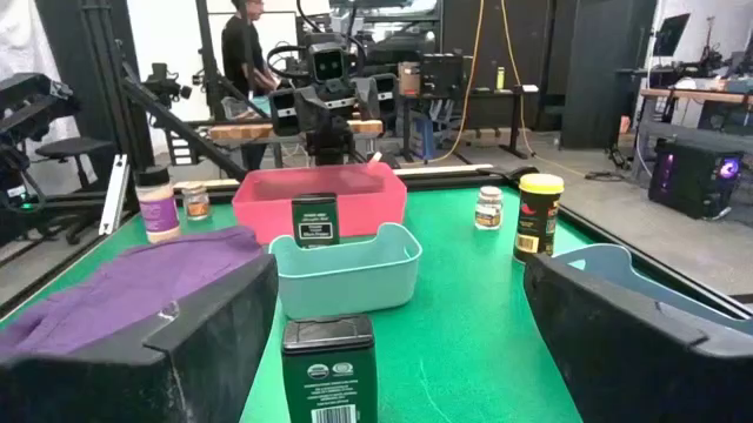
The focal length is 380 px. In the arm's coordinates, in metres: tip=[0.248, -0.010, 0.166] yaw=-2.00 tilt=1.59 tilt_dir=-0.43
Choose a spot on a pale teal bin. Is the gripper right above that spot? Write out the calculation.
Pale teal bin: at (346, 277)
Going straight down, the gripper lands: below the image
Gap right in the image ≈ -0.041 m
Gap up in the image ≈ 0.225 m
Image right, in the arm's axes = (cos(yaw), sin(yaw)) = (cos(-2.00), sin(-2.00)) = (-0.416, -0.909)
Image up, in the arm's axes = (-sin(yaw), cos(yaw)) = (0.909, -0.416)
Move = gap right * image right + gap up * image up = -0.041 * (-0.416, -0.909) + 0.225 * (0.909, -0.416) = (0.222, -0.056) m
Goal = tip + move = (0.248, -0.010) + (0.222, -0.056) = (0.470, -0.066) m
Length of the move = sqrt(0.222^2 + (-0.056)^2) = 0.229 m
Lined up (within 0.02 m)? 0.229 >= 0.02, so no
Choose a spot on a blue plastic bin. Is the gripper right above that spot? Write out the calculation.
Blue plastic bin: at (602, 260)
Going straight down, the gripper lands: below the image
Gap right in the image ≈ 0.222 m
Gap up in the image ≈ 0.258 m
Image right, in the arm's axes = (cos(yaw), sin(yaw)) = (cos(-2.00), sin(-2.00)) = (-0.416, -0.909)
Image up, in the arm's axes = (-sin(yaw), cos(yaw)) = (0.909, -0.416)
Move = gap right * image right + gap up * image up = 0.222 * (-0.416, -0.909) + 0.258 * (0.909, -0.416) = (0.142, -0.309) m
Goal = tip + move = (0.248, -0.010) + (0.142, -0.309) = (0.390, -0.319) m
Length of the move = sqrt(0.142^2 + (-0.309)^2) = 0.340 m
Lined up (within 0.02 m)? 0.340 >= 0.02, so no
